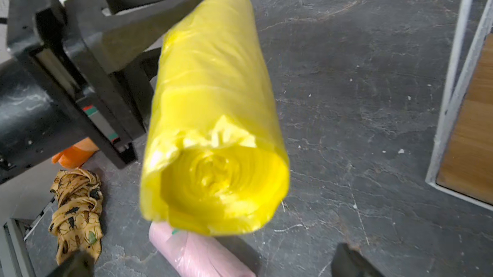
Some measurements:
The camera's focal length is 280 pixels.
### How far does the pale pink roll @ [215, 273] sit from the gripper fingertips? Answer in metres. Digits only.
0.211

